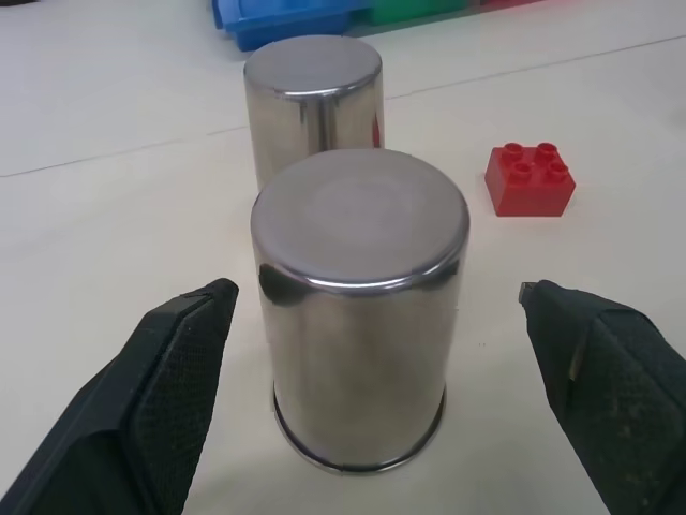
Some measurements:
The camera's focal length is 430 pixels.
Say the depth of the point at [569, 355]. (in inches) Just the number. 3.1
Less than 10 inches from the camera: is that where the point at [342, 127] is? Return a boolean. true
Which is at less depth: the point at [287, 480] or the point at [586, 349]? point at [586, 349]
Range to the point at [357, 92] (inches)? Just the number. 5.0
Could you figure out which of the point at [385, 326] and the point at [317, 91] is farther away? point at [317, 91]
